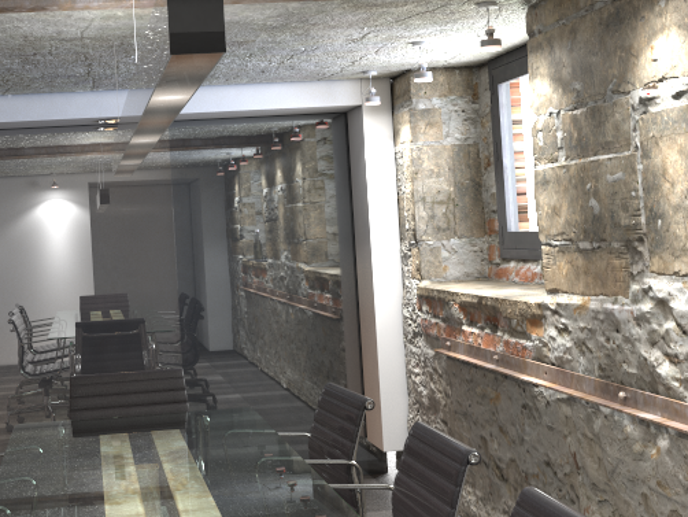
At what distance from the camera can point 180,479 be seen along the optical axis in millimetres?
3416

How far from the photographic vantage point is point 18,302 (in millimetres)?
6445

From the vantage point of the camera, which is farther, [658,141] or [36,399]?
[36,399]

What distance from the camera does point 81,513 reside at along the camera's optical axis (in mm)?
3040

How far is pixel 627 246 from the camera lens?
385cm

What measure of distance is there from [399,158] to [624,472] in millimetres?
2798

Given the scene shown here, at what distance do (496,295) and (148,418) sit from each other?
1499 millimetres

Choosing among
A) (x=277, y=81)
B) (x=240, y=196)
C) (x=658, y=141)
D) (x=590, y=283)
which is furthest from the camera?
(x=240, y=196)

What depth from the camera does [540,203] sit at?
4.49 m

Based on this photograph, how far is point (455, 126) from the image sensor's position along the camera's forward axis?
6.17m

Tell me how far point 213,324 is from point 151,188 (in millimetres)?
817

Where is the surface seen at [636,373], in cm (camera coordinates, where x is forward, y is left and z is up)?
(382, -88, -35)

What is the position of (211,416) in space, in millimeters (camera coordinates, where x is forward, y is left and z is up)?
(4540, 494, -588)

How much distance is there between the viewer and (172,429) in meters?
4.27

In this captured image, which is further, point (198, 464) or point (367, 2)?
point (367, 2)

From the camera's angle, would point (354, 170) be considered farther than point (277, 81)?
Yes

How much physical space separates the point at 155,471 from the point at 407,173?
298 centimetres

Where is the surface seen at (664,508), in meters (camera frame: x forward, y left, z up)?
(3.73, -0.93, -0.73)

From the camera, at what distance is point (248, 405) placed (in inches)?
263

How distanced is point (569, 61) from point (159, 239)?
10.0 feet

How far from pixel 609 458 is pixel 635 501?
158 mm

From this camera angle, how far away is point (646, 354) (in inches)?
147

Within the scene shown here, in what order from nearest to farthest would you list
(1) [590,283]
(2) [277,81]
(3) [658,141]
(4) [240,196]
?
(3) [658,141], (1) [590,283], (2) [277,81], (4) [240,196]
